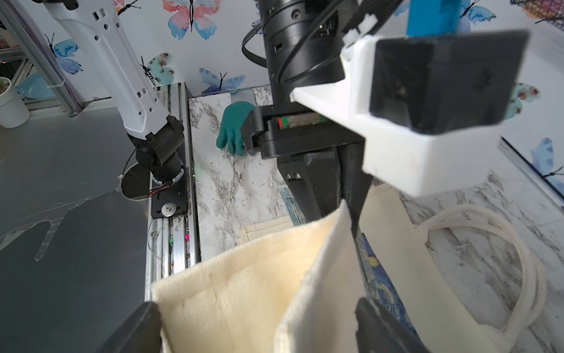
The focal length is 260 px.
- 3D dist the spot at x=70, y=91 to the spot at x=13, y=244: 0.365m
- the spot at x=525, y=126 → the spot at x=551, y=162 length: 0.088m
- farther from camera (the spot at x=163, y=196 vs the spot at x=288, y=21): the spot at x=163, y=196
